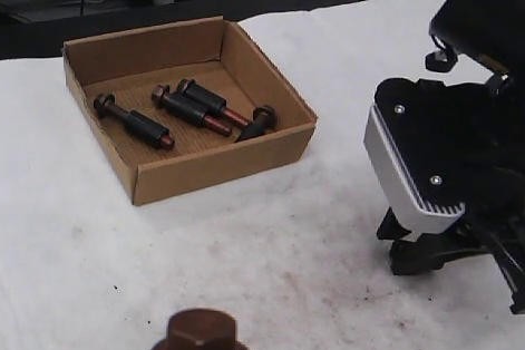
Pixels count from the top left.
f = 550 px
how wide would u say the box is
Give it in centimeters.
16.6 cm
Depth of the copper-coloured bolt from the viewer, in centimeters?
10.2 cm
